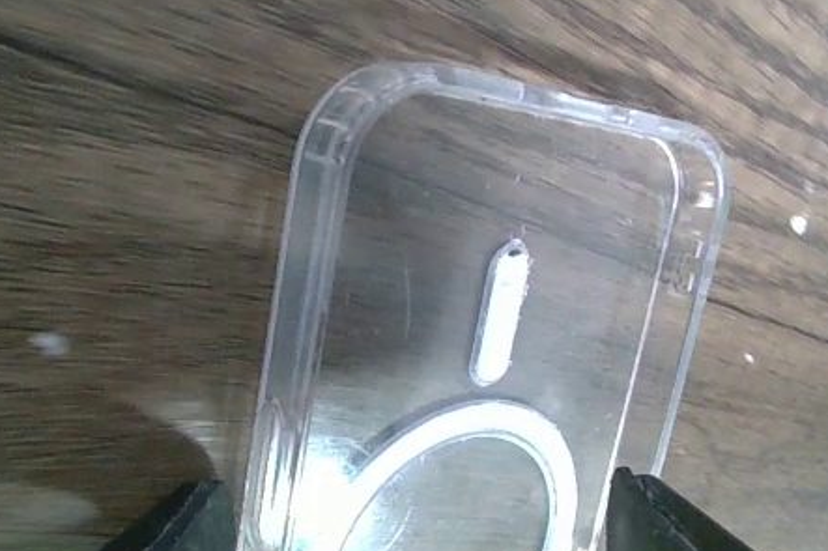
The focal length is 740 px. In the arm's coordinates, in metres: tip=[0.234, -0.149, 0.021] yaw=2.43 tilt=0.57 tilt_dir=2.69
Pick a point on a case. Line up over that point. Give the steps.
Case: pixel (496, 262)
Spot straight below the gripper: (362, 463)
Gap right in the image ≈ 0.024 m
Gap up in the image ≈ 0.027 m
Image right, in the arm's axes = (cos(yaw), sin(yaw)) = (cos(2.43), sin(2.43)) = (-0.757, 0.653)
Image up, in the arm's axes = (-sin(yaw), cos(yaw)) = (-0.653, -0.757)
Move = gap right * image right + gap up * image up = 0.024 * (-0.757, 0.653) + 0.027 * (-0.653, -0.757) = (-0.036, -0.005) m
Target = tip + move = (0.234, -0.149) + (-0.036, -0.005) = (0.198, -0.154) m
Length of the move = sqrt((-0.036)^2 + (-0.005)^2) = 0.036 m
Lined up to begin with (within 0.02 m)? 0.036 >= 0.02, so no
